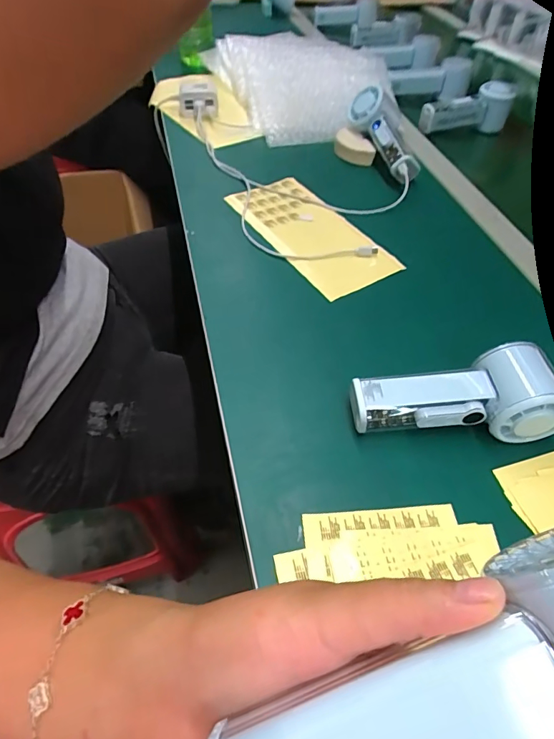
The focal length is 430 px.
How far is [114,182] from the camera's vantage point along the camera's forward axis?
106.9 cm

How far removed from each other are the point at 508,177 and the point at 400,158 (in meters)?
0.96

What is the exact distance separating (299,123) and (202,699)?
2.295 ft

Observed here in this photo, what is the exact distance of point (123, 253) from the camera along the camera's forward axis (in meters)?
0.64

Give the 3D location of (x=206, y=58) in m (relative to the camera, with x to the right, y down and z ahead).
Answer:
(-0.129, -0.571, 0.790)

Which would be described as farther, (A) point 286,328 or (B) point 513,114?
(B) point 513,114

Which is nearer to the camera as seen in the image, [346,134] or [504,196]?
[346,134]

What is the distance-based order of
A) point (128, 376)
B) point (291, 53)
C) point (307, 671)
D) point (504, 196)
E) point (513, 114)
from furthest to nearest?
1. point (504, 196)
2. point (513, 114)
3. point (291, 53)
4. point (128, 376)
5. point (307, 671)

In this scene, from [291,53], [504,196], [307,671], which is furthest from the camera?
[504,196]

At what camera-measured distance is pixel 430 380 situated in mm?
328

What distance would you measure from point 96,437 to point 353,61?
2.283 feet

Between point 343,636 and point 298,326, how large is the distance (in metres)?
0.30

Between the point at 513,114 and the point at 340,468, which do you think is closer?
the point at 340,468

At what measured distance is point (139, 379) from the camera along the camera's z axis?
53.0 centimetres

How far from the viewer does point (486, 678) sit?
0.12 metres

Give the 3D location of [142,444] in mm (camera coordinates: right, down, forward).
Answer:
(-153, 85, 490)

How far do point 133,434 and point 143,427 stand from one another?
13 millimetres

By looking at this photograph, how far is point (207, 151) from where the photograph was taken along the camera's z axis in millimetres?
609

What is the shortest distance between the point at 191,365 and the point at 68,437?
0.18m

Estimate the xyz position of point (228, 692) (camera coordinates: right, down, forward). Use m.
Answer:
(-0.015, 0.101, 0.134)

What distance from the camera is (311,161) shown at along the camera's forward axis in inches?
25.12

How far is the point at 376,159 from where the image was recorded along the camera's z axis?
58.9cm

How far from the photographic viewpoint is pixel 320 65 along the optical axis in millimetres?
685
